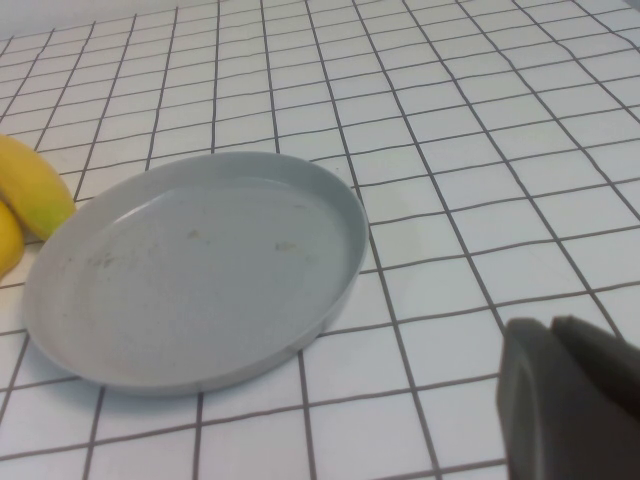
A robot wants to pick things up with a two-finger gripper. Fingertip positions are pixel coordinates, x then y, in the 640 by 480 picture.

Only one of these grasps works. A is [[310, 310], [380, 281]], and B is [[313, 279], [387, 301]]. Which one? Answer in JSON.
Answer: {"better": "B", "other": "off_balance"}

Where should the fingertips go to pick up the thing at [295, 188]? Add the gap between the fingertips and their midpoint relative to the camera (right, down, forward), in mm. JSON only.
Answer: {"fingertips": [[1, 345], [85, 315]], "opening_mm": 43, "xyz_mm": [-145, 41, 324]}

